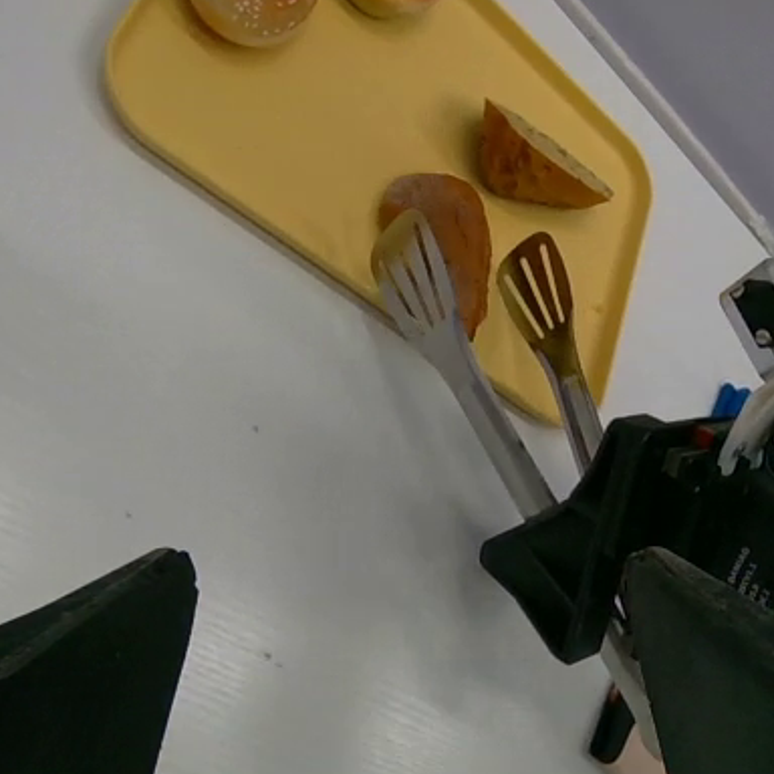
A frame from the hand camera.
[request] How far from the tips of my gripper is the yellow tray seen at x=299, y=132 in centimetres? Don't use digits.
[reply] Thirty centimetres.
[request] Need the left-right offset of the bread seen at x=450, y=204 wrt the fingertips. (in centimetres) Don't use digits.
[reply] One centimetre right.
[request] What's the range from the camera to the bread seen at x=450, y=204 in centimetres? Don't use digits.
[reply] Thirty-nine centimetres.
